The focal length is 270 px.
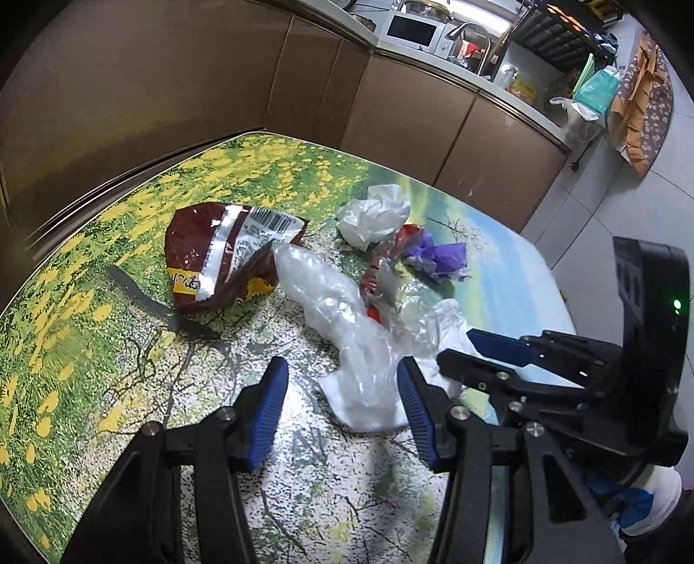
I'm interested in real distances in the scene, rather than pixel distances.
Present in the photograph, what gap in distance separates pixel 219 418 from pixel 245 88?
22.72 inches

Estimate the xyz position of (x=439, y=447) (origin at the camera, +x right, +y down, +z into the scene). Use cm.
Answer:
(2.9, 4.7, 6.7)

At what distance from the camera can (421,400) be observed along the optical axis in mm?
87

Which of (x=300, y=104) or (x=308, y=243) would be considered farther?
(x=300, y=104)

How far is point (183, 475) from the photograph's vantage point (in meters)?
0.086

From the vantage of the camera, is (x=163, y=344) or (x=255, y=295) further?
(x=255, y=295)

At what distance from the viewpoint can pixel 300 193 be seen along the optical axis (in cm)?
27.9

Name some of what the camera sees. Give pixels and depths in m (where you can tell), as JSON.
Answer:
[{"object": "crumpled white tissue", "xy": [372, 214], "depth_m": 0.207}, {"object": "clear plastic bag", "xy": [342, 313]}, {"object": "printed table", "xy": [108, 277]}, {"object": "dark red snack bag", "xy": [226, 256], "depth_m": 0.148}]

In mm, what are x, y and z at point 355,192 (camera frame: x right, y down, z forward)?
(14, -123, 315)

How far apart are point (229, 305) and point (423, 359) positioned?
127 millimetres

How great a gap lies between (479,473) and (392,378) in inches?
3.46

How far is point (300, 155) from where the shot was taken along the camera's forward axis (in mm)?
361

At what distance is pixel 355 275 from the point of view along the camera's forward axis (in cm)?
21.2

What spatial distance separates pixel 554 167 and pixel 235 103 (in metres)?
1.156

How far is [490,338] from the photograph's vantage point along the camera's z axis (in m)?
0.169

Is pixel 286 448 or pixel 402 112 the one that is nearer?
pixel 286 448

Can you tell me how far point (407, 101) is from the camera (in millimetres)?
850

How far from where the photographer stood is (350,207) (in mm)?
220
